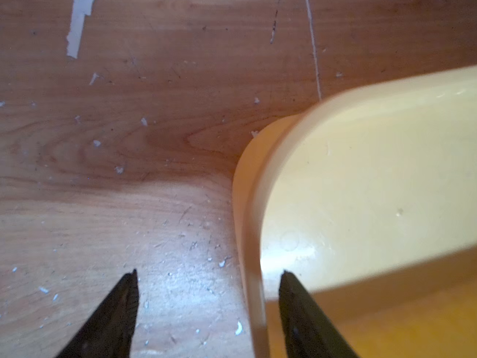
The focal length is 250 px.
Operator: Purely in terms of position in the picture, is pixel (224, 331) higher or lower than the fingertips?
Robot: lower
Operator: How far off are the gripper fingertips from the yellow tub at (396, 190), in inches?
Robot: 5.5 in
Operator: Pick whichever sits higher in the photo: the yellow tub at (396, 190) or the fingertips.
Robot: the yellow tub at (396, 190)
